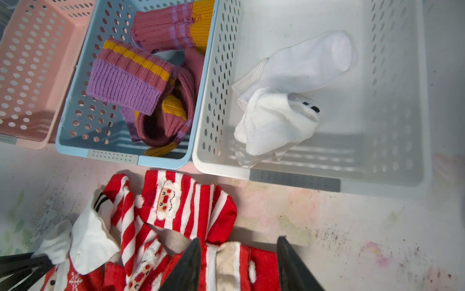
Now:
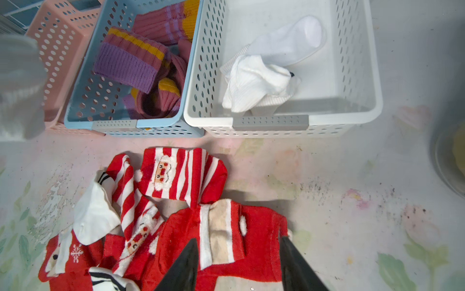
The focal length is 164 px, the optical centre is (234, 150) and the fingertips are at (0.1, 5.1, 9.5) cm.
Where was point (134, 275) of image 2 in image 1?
out of view
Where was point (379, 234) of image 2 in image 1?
out of view
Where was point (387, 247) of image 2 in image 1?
out of view
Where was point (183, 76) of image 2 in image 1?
[190, 100]
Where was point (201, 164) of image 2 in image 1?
[209, 202]
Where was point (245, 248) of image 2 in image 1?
out of view
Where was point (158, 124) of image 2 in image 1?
[163, 164]
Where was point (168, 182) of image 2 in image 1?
[171, 212]
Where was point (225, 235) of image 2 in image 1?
[233, 282]
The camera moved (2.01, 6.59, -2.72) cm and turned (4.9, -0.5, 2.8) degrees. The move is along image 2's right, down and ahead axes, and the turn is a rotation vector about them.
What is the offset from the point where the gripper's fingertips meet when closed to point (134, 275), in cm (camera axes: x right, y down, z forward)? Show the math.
Same point in image 1: out of view, so can't triangulate
Depth by eye ~ 22.6 cm
Right of the camera ~ -13.9 cm
Down from the camera ~ 16.2 cm
Offset = (right, down, depth) - fingertips = (-13.9, 16.2, 22.6) - (0.1, 5.1, 9.5) = (-14.0, 11.1, 13.1) cm
Between the fingers? no
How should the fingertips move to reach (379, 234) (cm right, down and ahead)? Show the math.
Same point in image 1: out of view, so can't triangulate
Depth by eye ~ 19.7 cm
Right of the camera ~ 17.6 cm
Down from the camera ~ 9.5 cm
Offset = (right, down, depth) - fingertips = (17.6, 9.5, 19.7) - (0.1, 5.1, 9.5) = (17.5, 4.4, 10.2) cm
Between the fingers? no
